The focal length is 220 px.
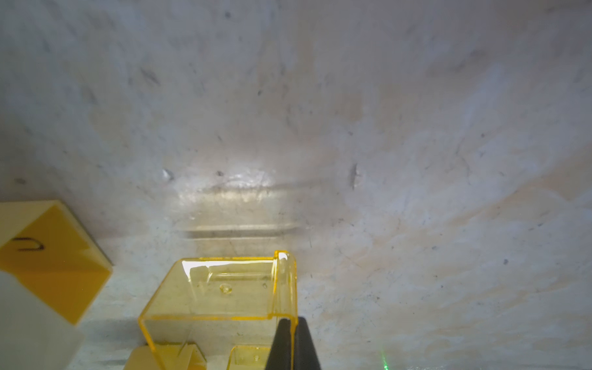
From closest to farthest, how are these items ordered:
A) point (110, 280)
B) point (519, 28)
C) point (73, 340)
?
point (519, 28)
point (73, 340)
point (110, 280)

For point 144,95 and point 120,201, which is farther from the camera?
point 120,201

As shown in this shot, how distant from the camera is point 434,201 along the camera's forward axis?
0.319 feet

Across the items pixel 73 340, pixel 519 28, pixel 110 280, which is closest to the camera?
pixel 519 28

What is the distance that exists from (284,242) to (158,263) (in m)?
0.071

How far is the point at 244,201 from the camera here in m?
0.096

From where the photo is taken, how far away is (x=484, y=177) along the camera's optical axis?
3.57 inches

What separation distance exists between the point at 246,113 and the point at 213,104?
0.011m

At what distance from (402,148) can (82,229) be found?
0.146 metres

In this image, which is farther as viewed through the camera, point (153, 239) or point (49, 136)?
point (153, 239)

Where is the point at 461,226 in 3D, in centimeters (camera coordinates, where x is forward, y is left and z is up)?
(10.6, -8.0, -1.9)

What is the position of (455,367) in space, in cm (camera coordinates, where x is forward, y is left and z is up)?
(21.8, -16.1, -17.2)

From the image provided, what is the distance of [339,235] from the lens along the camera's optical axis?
0.109 metres

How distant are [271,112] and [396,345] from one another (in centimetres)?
21.1

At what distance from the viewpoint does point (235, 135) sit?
0.079 meters

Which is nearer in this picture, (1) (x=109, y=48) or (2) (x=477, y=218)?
(1) (x=109, y=48)

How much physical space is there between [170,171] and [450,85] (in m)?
0.103

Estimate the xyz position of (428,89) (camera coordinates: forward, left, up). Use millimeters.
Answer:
(72, -42, 28)

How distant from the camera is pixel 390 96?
7.3cm

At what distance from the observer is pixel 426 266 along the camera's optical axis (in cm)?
12.4

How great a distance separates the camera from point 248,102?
0.073 m

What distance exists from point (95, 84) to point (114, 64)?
10 millimetres

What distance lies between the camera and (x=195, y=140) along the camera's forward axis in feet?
0.262
